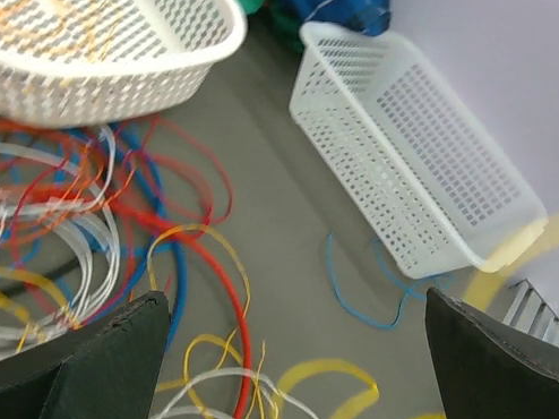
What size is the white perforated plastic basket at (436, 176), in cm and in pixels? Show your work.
True size ~ 34.2 cm
Opposite edges: (308, 24), (496, 269)
Size in the image = sqrt((496 - 308)**2 + (269 - 24)**2) = 309 px
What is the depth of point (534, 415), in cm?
7.9
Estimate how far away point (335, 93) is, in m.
0.488
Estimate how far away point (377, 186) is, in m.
0.500
